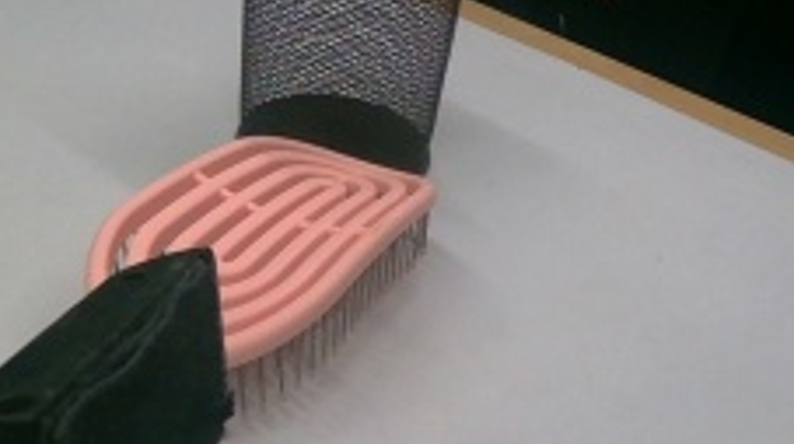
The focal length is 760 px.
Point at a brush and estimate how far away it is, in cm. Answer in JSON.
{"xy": [309, 218], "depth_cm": 22.5}
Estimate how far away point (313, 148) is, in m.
0.27
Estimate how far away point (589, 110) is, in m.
0.43
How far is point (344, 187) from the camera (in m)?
0.24
